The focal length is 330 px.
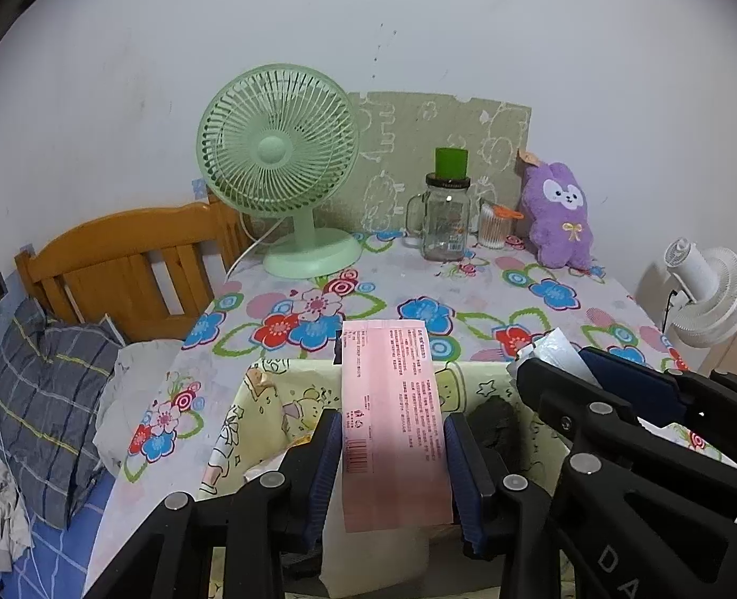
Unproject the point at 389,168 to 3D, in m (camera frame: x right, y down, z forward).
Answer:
(0.037, -0.252, 0.593)

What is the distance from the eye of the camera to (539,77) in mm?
462

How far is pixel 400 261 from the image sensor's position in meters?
0.541

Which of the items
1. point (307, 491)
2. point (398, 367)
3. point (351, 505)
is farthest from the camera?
point (398, 367)

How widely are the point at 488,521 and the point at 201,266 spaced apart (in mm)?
762

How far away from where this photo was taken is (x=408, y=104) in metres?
0.523

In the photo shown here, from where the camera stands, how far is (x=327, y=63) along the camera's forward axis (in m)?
0.478

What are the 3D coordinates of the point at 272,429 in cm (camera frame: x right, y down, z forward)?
(-6.9, 9.0, 21.2)

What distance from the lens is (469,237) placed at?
62.5cm

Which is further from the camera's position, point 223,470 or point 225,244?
point 225,244

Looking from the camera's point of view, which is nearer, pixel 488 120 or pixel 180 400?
pixel 180 400

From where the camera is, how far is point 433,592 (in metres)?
0.144

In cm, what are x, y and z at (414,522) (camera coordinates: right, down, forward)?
(1.5, 7.5, 9.2)

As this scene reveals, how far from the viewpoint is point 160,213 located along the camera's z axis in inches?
23.29

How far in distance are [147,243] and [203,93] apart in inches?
13.90

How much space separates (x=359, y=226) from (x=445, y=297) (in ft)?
0.934

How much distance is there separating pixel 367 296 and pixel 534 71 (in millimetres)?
542

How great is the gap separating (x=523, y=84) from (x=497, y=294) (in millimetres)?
425

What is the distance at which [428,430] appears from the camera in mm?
111

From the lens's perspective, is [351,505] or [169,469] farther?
[169,469]

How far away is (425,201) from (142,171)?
613 mm

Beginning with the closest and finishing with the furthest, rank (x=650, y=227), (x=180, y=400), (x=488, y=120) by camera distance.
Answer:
(x=180, y=400) < (x=488, y=120) < (x=650, y=227)

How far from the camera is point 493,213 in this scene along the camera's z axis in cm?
54.0
